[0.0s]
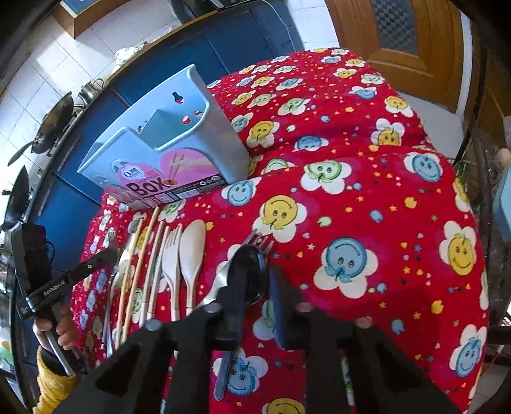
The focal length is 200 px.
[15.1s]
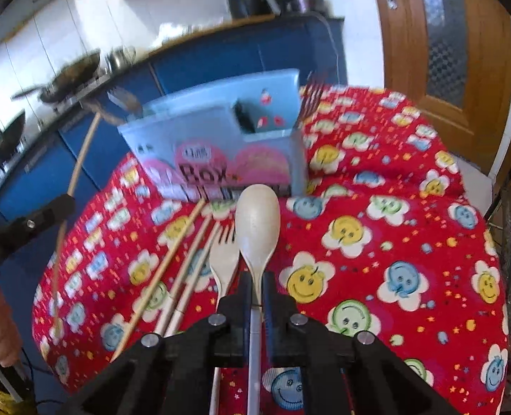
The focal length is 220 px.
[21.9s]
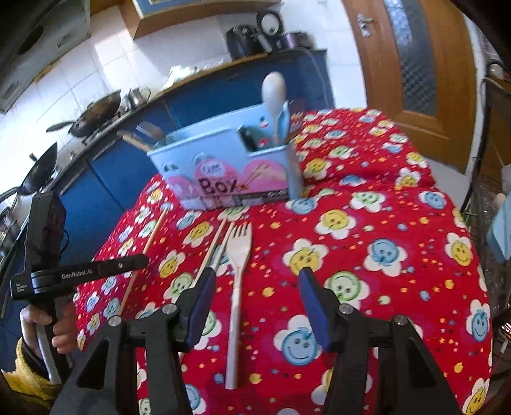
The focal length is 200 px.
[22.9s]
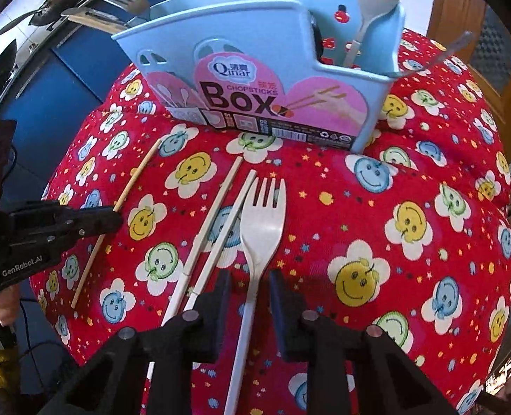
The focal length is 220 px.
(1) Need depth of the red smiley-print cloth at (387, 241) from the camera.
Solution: 11.5 centimeters.
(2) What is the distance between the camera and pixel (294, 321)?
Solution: 7.6 centimeters.
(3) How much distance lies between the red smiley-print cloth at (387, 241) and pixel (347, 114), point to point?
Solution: 8.1 centimeters.
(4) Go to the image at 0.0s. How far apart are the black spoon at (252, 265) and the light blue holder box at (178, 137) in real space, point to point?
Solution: 10.9 centimeters.
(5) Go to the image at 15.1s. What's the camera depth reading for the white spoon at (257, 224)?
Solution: 12.9 centimeters.
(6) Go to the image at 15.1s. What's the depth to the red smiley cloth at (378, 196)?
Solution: 18.0 centimeters.
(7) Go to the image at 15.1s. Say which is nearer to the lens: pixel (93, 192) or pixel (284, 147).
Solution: Pixel (284, 147).
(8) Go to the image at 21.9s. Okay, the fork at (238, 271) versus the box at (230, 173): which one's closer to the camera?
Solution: The fork.
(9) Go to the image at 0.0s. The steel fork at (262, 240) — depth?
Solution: 13.9 centimeters.
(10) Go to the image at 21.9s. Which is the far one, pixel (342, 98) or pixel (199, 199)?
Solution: Pixel (342, 98).
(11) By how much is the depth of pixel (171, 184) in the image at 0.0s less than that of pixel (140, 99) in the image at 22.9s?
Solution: 4.8 centimeters.
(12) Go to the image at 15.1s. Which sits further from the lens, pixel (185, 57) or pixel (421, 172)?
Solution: Pixel (185, 57).
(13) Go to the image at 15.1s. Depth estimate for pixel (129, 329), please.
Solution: 14.5 centimeters.
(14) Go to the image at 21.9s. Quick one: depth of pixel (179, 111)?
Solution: 67.6 centimeters.
